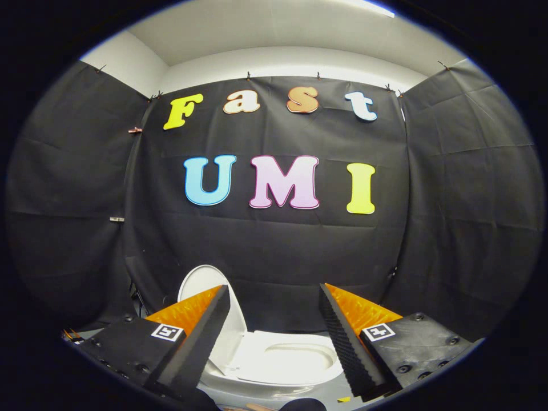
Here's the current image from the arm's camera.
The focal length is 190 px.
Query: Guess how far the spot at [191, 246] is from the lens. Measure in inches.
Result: about 35.5 inches
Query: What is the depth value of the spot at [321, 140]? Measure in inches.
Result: about 36.3 inches
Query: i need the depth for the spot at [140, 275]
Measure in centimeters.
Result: about 88.6 centimeters
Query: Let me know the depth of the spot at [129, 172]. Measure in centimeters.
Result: about 96.7 centimeters
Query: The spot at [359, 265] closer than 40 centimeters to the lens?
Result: no
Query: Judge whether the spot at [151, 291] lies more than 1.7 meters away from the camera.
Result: no
